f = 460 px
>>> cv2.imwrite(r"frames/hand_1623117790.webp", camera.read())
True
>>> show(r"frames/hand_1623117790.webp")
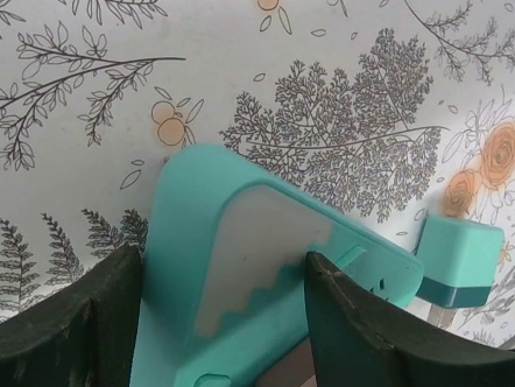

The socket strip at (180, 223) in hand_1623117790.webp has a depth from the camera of 127 mm.
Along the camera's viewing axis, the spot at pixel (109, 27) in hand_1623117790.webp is 140 mm out.
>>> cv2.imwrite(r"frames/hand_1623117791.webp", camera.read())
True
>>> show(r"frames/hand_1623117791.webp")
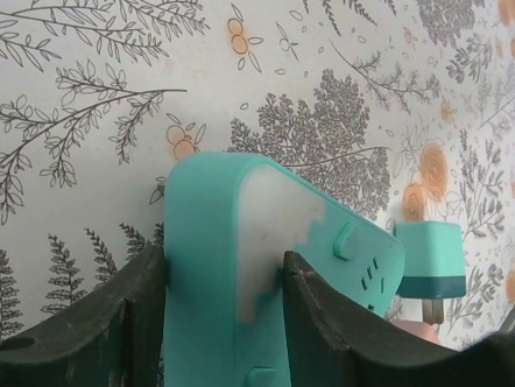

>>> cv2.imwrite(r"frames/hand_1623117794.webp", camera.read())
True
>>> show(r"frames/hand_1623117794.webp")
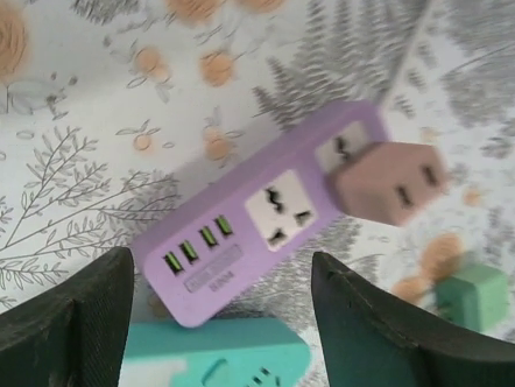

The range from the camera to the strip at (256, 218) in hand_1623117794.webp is 240 mm.
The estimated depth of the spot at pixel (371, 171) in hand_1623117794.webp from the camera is 236 mm.
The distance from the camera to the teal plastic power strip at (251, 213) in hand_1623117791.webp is 132 mm.
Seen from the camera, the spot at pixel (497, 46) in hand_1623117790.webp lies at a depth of 256 mm.
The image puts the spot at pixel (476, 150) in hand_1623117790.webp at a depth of 267 mm.
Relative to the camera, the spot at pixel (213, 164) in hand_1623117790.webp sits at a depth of 129 mm.
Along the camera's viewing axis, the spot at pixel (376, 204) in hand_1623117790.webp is 231 mm out.
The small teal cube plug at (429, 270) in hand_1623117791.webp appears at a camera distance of 265 mm.
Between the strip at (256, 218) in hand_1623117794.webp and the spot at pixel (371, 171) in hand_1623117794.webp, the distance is 63 mm.
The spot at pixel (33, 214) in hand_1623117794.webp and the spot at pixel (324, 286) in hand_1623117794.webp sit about 158 mm from each other.
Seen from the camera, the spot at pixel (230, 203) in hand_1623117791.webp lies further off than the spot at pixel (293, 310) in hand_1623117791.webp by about 26 mm.
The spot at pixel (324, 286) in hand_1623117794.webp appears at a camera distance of 126 mm.
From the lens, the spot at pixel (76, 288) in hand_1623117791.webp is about 145 mm away.
